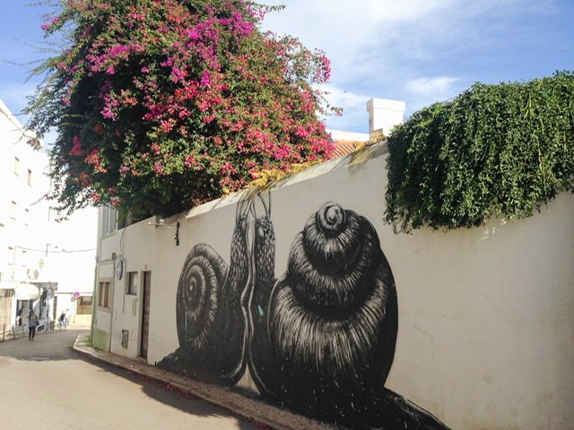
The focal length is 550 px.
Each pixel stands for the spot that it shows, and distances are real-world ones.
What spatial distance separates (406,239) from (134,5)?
8.70 m

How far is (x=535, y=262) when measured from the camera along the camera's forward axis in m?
4.81

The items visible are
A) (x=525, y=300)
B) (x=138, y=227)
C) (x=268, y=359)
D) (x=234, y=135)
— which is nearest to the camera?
(x=525, y=300)

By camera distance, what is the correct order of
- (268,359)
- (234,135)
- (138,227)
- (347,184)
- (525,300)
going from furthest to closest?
(138,227), (234,135), (268,359), (347,184), (525,300)

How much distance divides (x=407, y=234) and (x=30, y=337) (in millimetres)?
24691

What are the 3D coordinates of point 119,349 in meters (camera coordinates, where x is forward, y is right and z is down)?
(16.83, -5.11, 4.12)

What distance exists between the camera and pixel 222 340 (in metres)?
10.4

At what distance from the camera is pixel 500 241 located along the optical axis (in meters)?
5.12

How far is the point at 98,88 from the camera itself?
1278 centimetres

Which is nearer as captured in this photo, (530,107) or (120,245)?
(530,107)

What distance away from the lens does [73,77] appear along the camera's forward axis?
12.1 m

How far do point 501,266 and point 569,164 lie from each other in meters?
1.08

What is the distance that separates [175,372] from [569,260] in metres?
9.66

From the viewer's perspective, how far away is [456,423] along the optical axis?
5363 millimetres

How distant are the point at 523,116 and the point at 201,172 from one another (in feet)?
25.6

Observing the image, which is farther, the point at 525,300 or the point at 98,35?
the point at 98,35

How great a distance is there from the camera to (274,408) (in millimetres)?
8406

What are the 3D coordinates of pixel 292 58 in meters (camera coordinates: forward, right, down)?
(13.18, 0.14, -3.75)

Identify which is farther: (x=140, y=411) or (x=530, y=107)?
(x=140, y=411)

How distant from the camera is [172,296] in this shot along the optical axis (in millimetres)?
12898

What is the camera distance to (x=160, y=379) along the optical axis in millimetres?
11422

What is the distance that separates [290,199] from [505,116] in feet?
13.5

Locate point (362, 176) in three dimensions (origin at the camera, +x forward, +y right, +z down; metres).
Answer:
(7.01, 0.96, -0.49)
